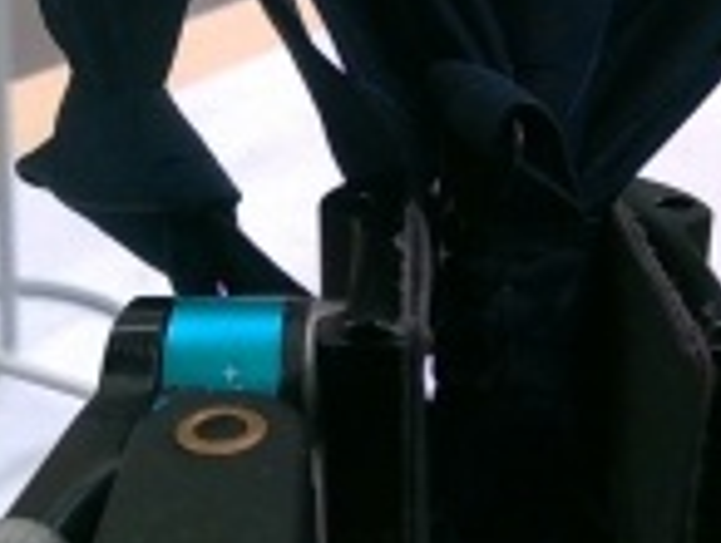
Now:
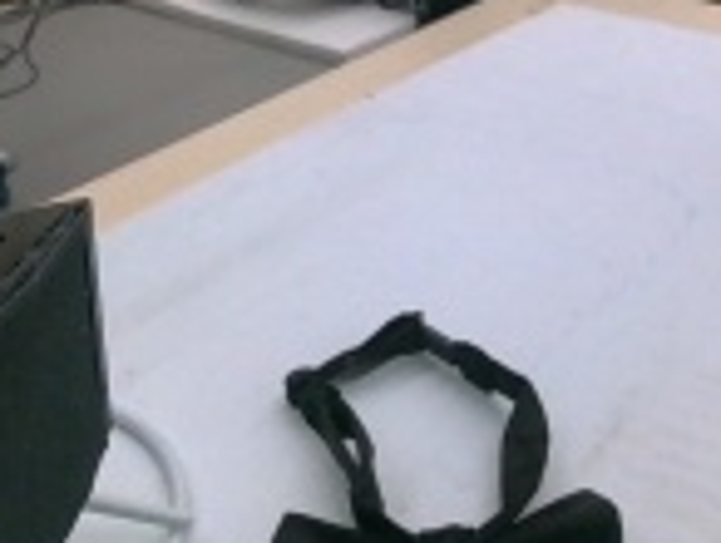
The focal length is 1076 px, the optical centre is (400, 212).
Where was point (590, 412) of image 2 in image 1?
hidden
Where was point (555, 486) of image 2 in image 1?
hidden
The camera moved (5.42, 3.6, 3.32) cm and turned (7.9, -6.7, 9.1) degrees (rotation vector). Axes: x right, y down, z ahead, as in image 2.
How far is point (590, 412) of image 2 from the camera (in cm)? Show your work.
In image 1: hidden, so can't triangulate
Estimated depth ≈ 35.6 cm
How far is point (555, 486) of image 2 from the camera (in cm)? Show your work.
In image 1: hidden, so can't triangulate
Estimated depth ≈ 32.8 cm
